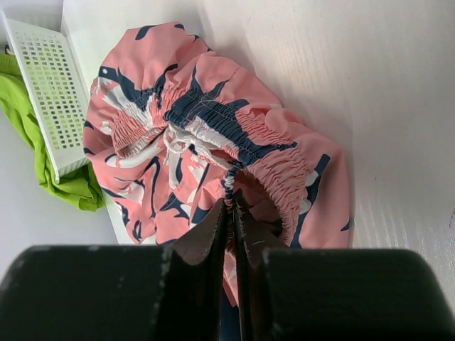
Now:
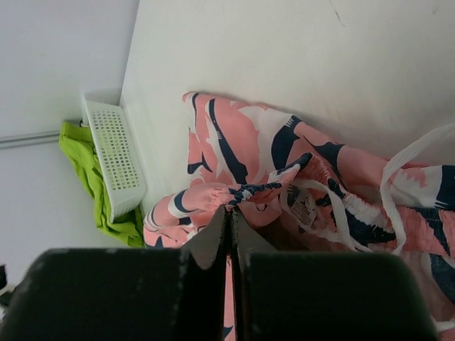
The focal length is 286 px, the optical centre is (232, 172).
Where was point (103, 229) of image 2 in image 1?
[48, 188]
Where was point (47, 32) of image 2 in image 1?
out of view
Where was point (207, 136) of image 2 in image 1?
hidden
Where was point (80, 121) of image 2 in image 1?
[5, 45]
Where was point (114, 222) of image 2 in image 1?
[61, 180]
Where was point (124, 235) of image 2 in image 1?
[74, 197]
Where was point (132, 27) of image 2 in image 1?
out of view
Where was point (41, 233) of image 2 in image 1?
out of view
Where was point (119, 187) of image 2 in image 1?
[64, 144]
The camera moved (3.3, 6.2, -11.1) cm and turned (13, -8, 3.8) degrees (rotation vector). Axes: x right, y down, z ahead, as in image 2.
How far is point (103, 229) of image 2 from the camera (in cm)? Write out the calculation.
Match in image 1: (48, 188)
Lens distortion: small
Without the rotation = (48, 188) rotated by (-13, 8, -3.8) degrees = (97, 262)
Shift in y = 262 - 229 = 33 px
Pixels from centre = 262 - 172 = 90 px
Depth = (focal length · move down - pixels from centre · move ahead) / shift = (286 · 6.2 - 90 · (-11.1)) / 33 = (1773.2 - (-999)) / 33 = 2772.2 / 33 = 84.0 cm
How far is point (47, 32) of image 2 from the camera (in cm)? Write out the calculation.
Match in image 1: out of view, so can't triangulate
Estimated depth ≈ 51.0 cm
